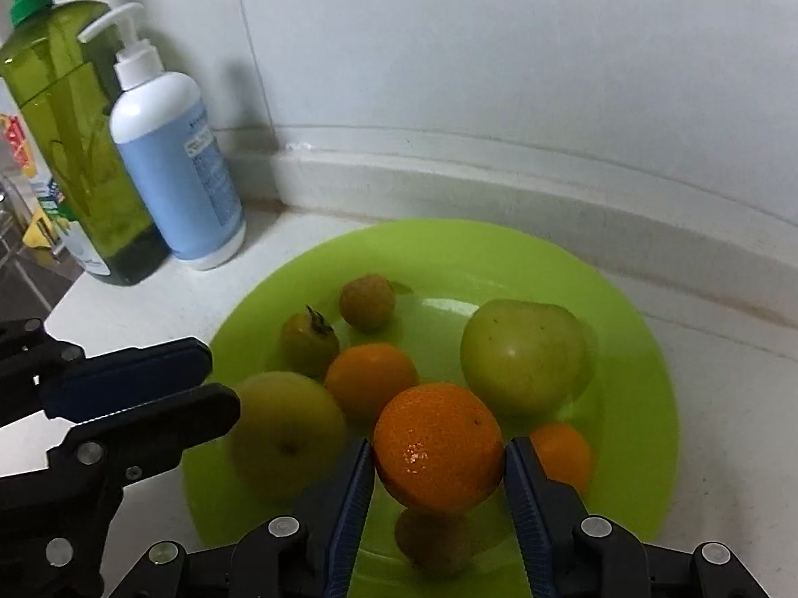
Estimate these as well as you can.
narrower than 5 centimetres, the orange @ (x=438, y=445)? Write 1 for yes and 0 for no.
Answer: 1
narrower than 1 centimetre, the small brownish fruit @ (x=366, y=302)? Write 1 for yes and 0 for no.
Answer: 0
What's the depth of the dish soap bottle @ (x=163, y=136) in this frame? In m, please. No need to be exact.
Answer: 0.17 metres
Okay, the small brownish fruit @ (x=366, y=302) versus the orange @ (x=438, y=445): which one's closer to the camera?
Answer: the orange
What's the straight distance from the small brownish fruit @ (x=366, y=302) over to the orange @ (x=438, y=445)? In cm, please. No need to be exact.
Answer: 10 centimetres
